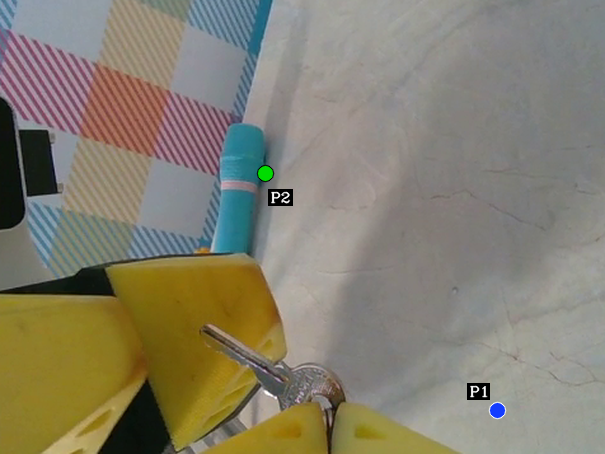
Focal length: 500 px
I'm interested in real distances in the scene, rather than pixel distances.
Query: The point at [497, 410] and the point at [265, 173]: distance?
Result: roughly 34.9 cm
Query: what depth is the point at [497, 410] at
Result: roughly 24.9 cm
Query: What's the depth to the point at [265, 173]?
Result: roughly 53.2 cm
